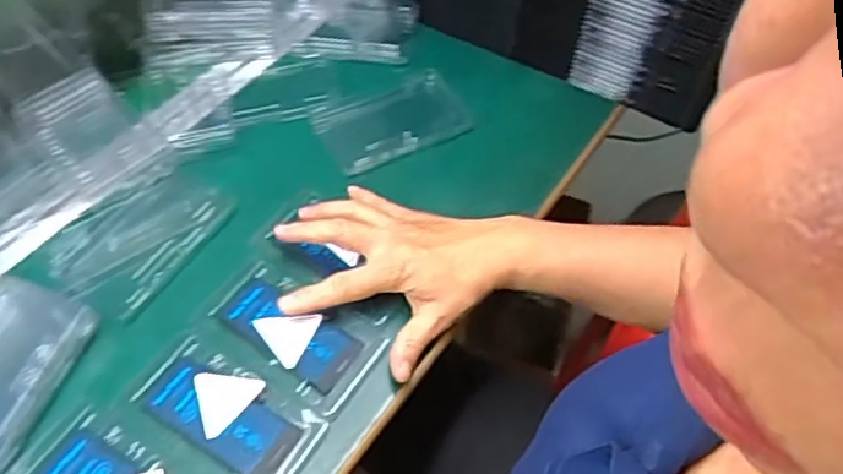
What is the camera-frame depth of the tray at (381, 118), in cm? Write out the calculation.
Edge pixels: (325, 147), (458, 95)
Real span parallel to the image plane ≈ 12.9 cm
Apparent span = √((458 − 325)² + (147 − 95)²) = 143 px
Focal length ≈ 710 px
Depth = focal length × real span ÷ apparent span = 710 × 12.9 ÷ 143 = 64.0 cm
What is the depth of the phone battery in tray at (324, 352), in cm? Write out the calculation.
Edge pixels: (241, 282), (356, 387)
Real span parallel to the image plane ≈ 11.2 cm
Apparent span = √((356 − 241)² + (387 − 282)²) = 156 px
Depth = focal length × real span ÷ apparent span = 710 × 11.2 ÷ 156 = 51.0 cm
